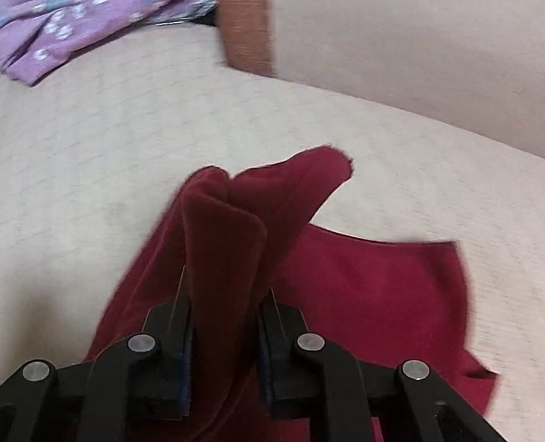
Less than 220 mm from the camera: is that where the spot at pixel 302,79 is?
No
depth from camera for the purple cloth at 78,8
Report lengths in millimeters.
369 mm
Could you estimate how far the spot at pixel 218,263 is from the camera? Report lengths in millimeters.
99 mm
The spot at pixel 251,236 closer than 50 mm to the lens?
No
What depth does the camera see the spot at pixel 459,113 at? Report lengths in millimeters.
357 mm
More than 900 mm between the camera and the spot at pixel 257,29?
No
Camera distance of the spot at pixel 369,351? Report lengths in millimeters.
212 mm
